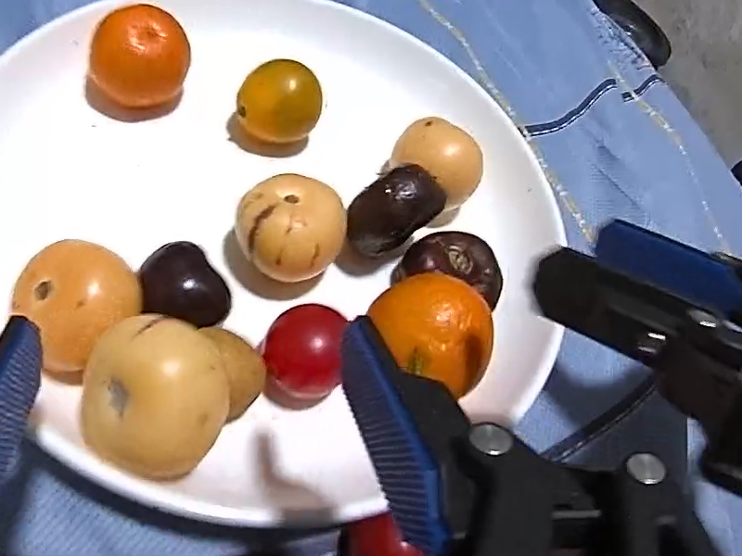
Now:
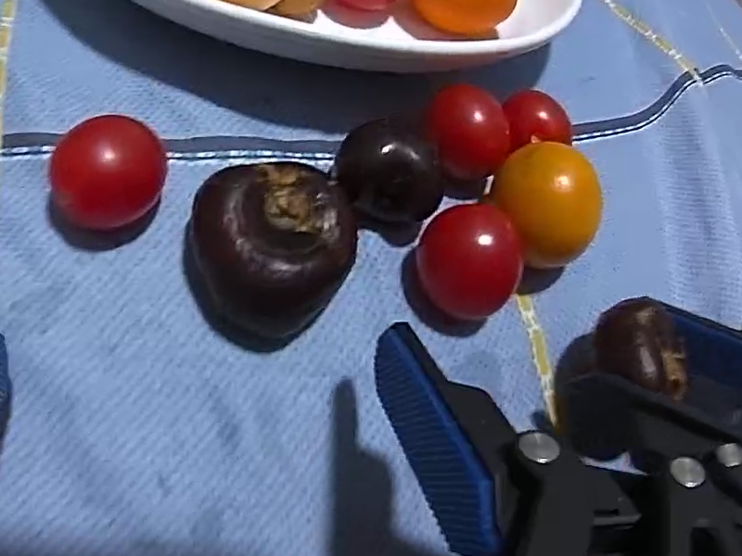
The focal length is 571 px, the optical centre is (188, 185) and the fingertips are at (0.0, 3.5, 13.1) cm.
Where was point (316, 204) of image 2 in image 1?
out of view
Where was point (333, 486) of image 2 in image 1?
out of view
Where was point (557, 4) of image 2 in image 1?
[533, 345]
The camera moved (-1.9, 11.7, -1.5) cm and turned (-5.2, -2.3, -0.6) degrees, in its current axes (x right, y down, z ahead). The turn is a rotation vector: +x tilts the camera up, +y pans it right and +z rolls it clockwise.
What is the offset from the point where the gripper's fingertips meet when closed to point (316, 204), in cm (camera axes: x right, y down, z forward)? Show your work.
In image 1: out of view, so can't triangulate
Depth by eye ≈ 14.0 cm
Right of the camera = (x - centre x) · depth / focal length = (316 - 188) · 14.0 / 571 = 3.1 cm
Down from the camera = (y - centre y) · depth / focal length = (204 - 185) · 14.0 / 571 = 0.5 cm
Offset = (right, down, depth) - fingertips = (3.1, 0.5, 14.0) - (0.0, 3.5, 13.1) = (3.1, -3.0, 0.9) cm
Between the fingers? no
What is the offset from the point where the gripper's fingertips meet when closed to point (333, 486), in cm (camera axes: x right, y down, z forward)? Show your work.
In image 1: out of view, so can't triangulate
Depth by eye ≈ 11.9 cm
Right of the camera ≈ 3.4 cm
Down from the camera ≈ 7.1 cm
Offset = (right, down, depth) - fingertips = (3.4, 7.1, 11.9) - (0.0, 3.5, 13.1) = (3.4, 3.6, -1.2) cm
Between the fingers? no
